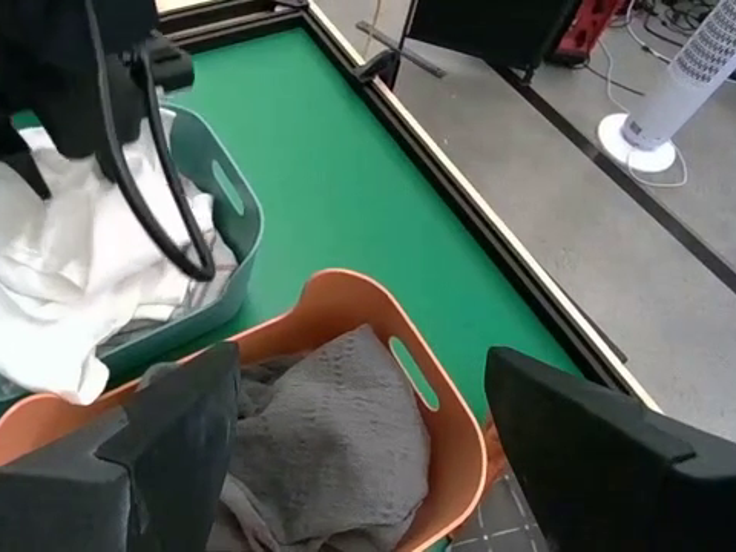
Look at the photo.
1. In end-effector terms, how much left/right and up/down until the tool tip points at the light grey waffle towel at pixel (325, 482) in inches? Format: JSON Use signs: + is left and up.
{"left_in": 0.3, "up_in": -6.4}
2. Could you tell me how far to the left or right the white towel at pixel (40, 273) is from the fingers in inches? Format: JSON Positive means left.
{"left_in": 8.4}
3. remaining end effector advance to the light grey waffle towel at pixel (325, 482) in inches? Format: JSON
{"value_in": 5.5}
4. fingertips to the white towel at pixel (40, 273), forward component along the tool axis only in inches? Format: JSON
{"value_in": 9.4}
